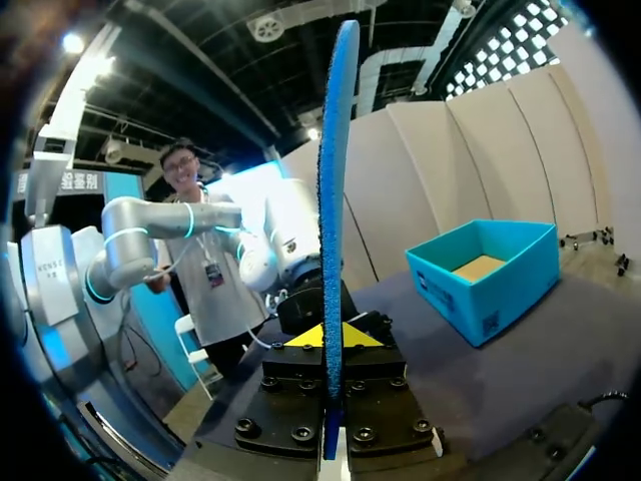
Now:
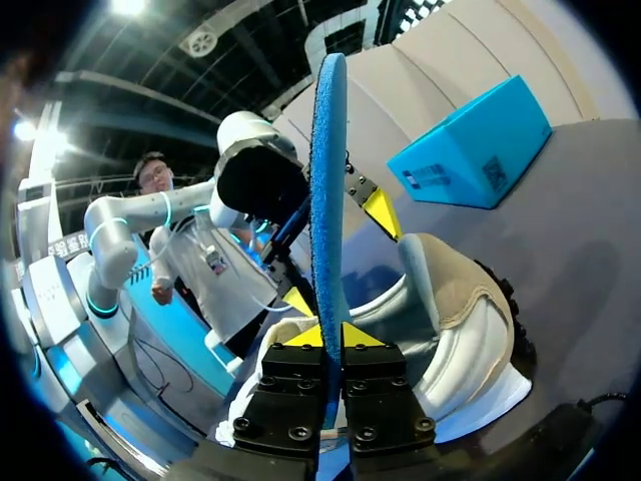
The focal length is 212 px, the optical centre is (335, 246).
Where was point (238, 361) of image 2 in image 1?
[203, 355]
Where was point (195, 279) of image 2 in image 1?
[192, 283]
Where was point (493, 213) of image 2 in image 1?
[474, 353]
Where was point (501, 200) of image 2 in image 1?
[487, 342]
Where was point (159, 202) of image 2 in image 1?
[183, 215]
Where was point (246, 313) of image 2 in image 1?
[231, 329]
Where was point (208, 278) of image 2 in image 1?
[204, 286]
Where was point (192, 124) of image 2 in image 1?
[230, 103]
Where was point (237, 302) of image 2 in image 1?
[225, 317]
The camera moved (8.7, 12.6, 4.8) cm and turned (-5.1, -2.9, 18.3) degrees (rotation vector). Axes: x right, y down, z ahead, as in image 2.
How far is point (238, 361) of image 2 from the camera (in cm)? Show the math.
In image 1: (203, 355)
Lens distortion: too large to triangulate
Depth ≈ 161.6 cm
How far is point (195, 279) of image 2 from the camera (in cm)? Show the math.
In image 1: (192, 283)
Lens distortion: too large to triangulate
Depth ≈ 73.7 cm
